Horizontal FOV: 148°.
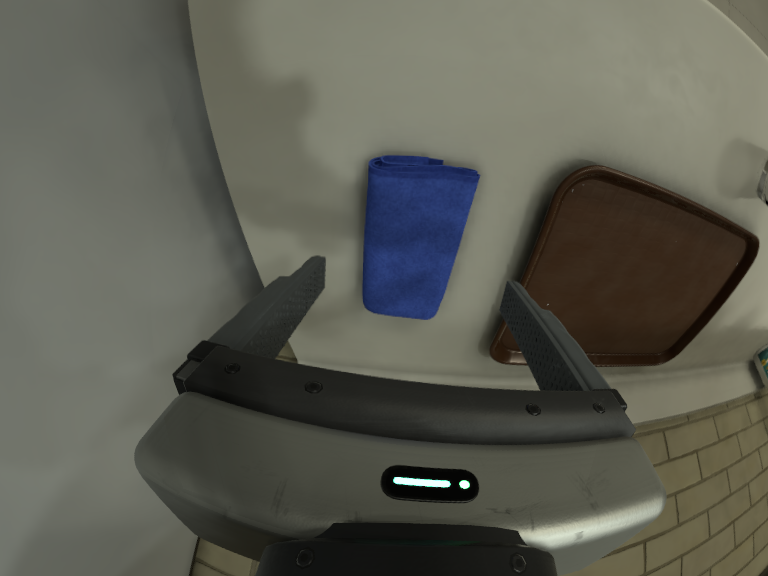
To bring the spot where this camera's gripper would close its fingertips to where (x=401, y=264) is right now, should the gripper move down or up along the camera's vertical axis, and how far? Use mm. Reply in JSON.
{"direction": "up", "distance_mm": 21}

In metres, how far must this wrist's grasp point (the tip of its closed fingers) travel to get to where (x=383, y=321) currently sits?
0.20

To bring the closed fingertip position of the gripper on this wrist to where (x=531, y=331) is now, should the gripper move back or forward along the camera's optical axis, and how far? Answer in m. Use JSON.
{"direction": "back", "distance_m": 0.059}

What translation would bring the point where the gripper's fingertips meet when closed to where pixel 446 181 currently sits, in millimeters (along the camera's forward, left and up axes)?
(24, -30, 85)

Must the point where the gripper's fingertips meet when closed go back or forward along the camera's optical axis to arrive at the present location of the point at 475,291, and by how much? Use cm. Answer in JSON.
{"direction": "forward", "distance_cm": 12.8}

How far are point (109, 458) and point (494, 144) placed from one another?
19.30 inches

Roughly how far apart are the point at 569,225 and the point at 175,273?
1.496 ft

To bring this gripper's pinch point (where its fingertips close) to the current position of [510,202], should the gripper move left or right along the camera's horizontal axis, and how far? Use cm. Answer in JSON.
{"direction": "right", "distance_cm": 9.5}

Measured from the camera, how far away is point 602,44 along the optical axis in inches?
5.09

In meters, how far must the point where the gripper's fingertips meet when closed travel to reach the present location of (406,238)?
0.08

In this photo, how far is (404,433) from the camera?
0.198 feet

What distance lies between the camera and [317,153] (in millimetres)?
241

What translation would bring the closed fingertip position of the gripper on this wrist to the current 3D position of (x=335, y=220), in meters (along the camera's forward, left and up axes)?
(0.084, 0.071, 0.065)

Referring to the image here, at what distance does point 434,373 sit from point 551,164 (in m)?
0.37

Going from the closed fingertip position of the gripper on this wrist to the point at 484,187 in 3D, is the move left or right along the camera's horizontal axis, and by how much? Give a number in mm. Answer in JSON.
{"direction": "right", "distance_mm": 67}

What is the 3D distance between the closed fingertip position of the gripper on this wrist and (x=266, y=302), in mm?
108

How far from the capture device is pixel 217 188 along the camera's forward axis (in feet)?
1.25

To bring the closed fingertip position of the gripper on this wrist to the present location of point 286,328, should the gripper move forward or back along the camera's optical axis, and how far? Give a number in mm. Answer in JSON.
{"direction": "back", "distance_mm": 65}

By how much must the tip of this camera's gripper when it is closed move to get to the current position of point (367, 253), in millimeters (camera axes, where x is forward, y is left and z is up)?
(86, 38, 31)

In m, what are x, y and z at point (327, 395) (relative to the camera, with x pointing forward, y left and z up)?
(0.069, 0.014, -0.027)
